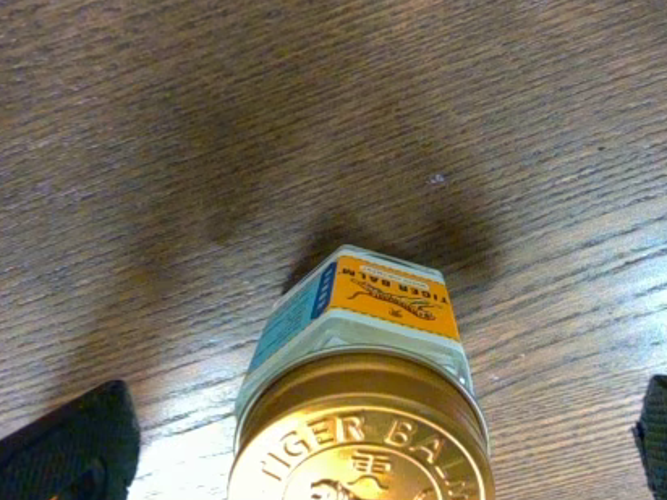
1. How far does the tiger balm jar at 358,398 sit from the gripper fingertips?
2 centimeters
